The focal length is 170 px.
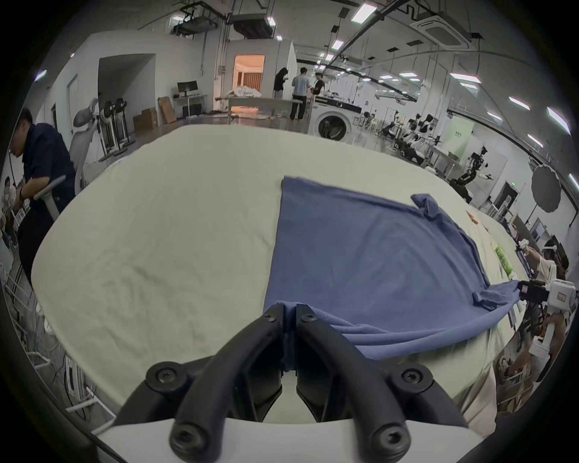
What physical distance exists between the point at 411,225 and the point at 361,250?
0.22 metres

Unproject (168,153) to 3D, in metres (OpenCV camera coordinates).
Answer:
(-0.469, -0.303, 0.504)

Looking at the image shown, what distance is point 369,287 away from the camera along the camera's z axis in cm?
24.8

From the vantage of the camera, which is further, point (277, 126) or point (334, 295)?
point (277, 126)

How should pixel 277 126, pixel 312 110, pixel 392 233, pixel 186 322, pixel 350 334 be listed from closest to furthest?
pixel 350 334 → pixel 186 322 → pixel 392 233 → pixel 312 110 → pixel 277 126

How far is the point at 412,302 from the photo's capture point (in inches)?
9.23

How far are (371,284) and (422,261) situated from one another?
17.3cm

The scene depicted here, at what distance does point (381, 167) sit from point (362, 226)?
0.53 metres

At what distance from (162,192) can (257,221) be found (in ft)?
0.86

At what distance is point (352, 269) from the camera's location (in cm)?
27.0

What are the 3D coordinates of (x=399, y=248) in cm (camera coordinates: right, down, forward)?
(23.7, 3.6, 32.3)

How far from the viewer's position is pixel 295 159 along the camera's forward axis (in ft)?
1.85

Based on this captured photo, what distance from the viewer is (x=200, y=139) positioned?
0.63 meters

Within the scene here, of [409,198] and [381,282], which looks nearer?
[381,282]

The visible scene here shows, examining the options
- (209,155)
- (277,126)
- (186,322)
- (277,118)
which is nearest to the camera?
(186,322)

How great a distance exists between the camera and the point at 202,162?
46.0 centimetres

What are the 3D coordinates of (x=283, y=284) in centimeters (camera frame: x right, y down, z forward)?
(-0.9, 7.5, 23.4)

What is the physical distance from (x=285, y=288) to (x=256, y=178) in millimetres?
307

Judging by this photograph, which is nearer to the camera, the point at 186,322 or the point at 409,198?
the point at 186,322

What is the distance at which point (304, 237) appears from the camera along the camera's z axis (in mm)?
301

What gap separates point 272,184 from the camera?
0.41m

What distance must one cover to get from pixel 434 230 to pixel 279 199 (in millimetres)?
468

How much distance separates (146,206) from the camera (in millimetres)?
290
